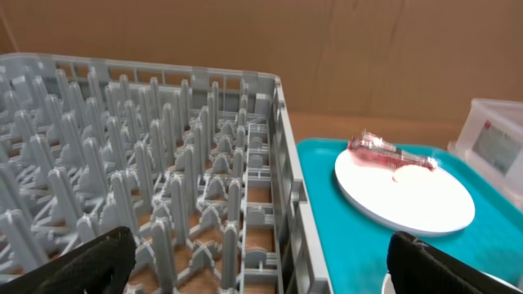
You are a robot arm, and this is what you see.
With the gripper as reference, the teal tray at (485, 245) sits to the right.
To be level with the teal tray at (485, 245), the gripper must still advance 166 mm.
